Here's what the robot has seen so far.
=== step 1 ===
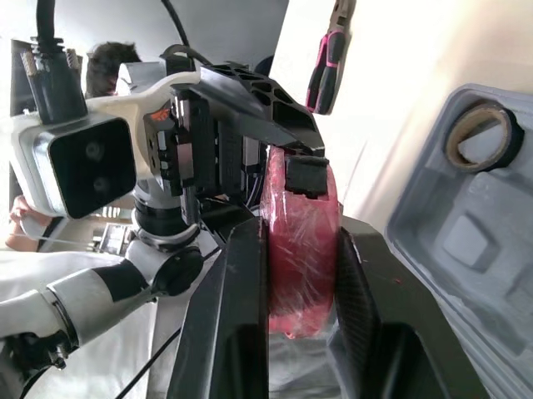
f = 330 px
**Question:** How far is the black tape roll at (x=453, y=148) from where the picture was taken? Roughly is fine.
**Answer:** 0.21 m

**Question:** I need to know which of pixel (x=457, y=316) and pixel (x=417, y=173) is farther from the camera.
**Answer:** pixel (x=417, y=173)

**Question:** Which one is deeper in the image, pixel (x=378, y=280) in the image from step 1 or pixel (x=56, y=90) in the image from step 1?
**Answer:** pixel (x=56, y=90) in the image from step 1

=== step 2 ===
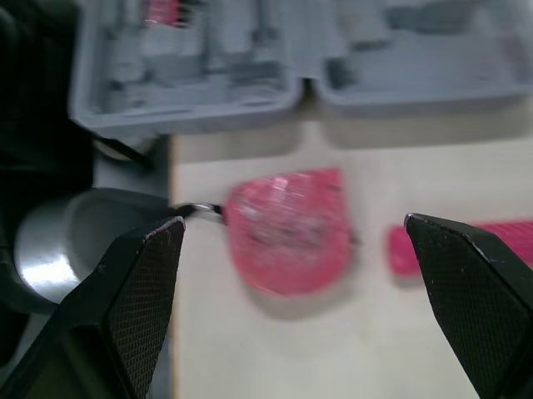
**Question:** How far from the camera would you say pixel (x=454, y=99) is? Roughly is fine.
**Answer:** 0.16 m

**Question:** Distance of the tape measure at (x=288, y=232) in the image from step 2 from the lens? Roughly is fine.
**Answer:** 0.15 m

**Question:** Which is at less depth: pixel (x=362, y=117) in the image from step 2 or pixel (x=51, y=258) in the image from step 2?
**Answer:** pixel (x=362, y=117) in the image from step 2

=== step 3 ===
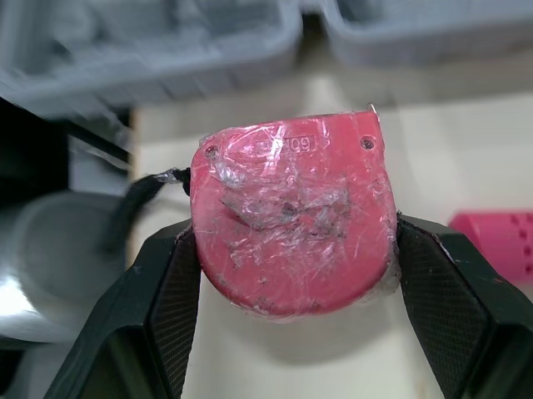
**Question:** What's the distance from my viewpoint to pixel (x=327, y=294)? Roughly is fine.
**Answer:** 0.08 m

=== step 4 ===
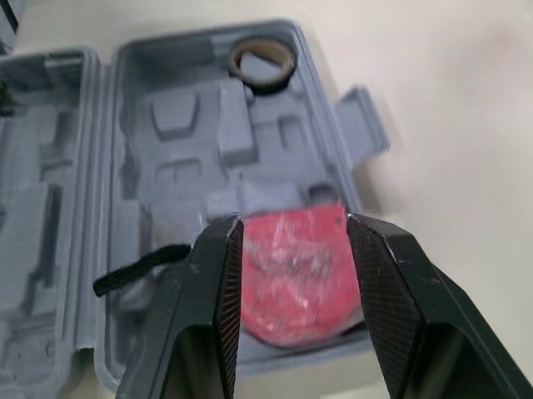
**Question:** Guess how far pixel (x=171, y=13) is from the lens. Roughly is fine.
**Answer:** 0.25 m

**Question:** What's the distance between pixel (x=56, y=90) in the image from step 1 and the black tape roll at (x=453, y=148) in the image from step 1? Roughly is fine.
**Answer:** 0.22 m

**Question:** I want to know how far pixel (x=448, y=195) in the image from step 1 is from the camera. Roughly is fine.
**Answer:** 0.22 m

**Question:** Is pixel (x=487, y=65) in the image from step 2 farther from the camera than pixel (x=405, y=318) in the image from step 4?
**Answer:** yes

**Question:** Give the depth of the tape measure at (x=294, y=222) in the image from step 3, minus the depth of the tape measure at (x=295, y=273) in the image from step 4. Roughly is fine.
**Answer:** -0.05 m

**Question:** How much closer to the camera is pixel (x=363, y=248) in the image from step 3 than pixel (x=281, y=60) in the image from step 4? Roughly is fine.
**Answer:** 0.12 m

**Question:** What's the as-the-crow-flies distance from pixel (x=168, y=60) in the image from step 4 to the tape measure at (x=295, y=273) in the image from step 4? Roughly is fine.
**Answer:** 0.16 m

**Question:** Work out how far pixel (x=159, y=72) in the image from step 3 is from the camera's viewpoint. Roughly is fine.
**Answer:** 0.11 m

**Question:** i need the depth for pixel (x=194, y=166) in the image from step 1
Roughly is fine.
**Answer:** 0.16 m

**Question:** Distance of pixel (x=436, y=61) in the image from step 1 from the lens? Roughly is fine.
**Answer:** 0.25 m

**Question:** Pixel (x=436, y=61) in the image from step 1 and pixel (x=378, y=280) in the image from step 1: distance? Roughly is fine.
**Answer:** 0.25 m

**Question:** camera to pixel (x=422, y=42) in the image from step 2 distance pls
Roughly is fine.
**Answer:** 0.19 m

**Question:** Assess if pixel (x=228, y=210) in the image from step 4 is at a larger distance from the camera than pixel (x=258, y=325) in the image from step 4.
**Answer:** yes

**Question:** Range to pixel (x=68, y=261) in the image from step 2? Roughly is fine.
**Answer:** 0.21 m

